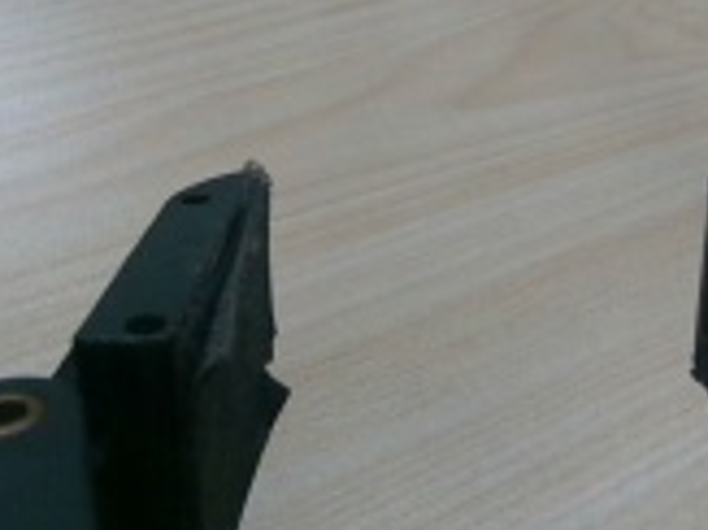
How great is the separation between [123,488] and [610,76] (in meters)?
0.197

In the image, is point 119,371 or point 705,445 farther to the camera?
point 705,445

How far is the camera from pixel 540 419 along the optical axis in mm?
168

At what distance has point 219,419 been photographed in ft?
0.265

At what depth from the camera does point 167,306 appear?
7.6cm

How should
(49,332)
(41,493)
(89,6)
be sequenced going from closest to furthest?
(41,493)
(49,332)
(89,6)

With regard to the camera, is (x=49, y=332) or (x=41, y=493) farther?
(x=49, y=332)

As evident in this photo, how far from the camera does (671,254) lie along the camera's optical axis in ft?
0.649

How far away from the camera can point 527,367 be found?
0.176 metres

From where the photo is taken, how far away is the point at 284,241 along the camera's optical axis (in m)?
0.195

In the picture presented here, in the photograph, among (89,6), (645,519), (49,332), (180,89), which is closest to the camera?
(645,519)

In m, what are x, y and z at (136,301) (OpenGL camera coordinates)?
(-0.017, -0.003, -0.077)

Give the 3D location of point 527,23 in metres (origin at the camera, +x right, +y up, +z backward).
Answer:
(0.049, 0.067, -0.257)

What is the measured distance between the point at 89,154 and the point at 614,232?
0.116 m

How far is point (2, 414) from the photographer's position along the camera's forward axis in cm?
7.3

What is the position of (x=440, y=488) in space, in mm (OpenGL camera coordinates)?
(15, -36, -158)

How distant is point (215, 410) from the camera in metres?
0.079

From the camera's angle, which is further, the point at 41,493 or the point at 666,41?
the point at 666,41

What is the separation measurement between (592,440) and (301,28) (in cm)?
13.8

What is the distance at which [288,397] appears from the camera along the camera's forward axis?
0.168 m

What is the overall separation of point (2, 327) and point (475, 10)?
0.502 ft

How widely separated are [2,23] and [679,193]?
0.570 feet

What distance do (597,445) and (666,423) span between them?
0.014m
